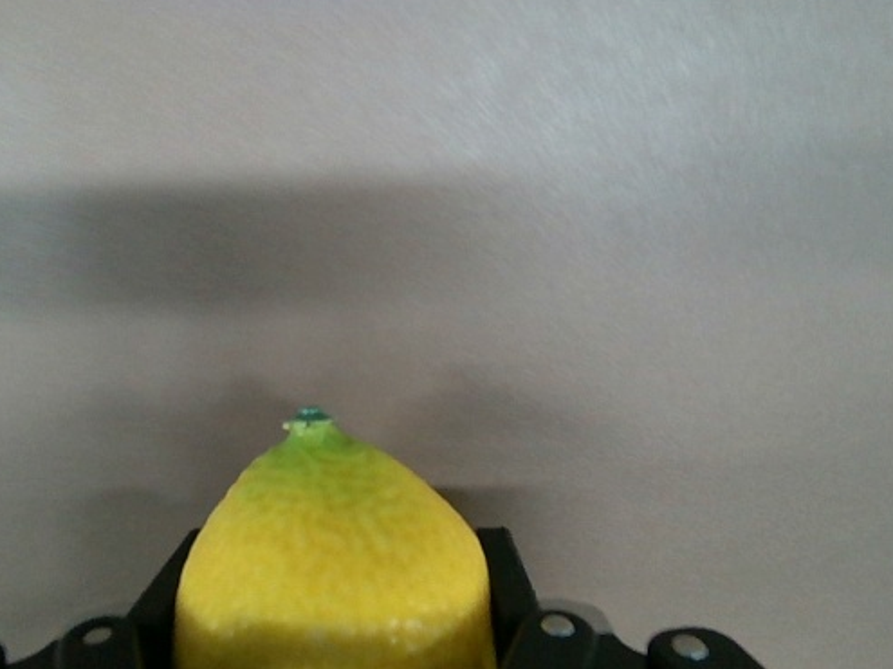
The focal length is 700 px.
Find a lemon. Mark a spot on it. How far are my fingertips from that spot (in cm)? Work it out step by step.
Where the fingertips would meet: pixel (349, 554), depth ≈ 16.4 cm
Lemon: pixel (332, 595), depth ≈ 10.5 cm
Forward = object depth - fingertip depth = 10.5 - 16.4 = -5.9 cm
Right of the fingertips ≈ 0.1 cm
Down from the fingertips ≈ -1.5 cm
Straight-line distance = √(forward² + right² + down²) = √((-5.9)² + 0.1² + (-1.5)²) = 6.1 cm
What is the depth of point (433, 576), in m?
0.113
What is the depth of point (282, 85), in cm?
15.8
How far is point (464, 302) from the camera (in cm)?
16.7
